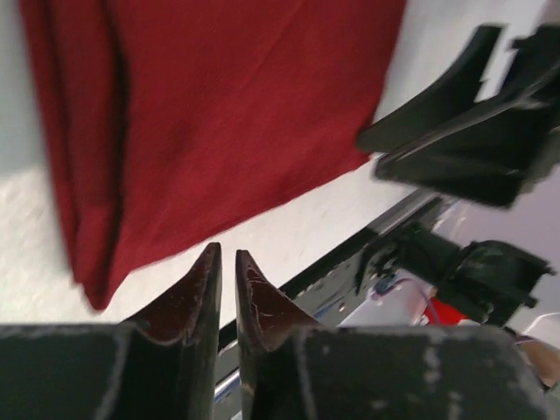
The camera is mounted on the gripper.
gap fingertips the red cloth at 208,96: 8.2 centimetres
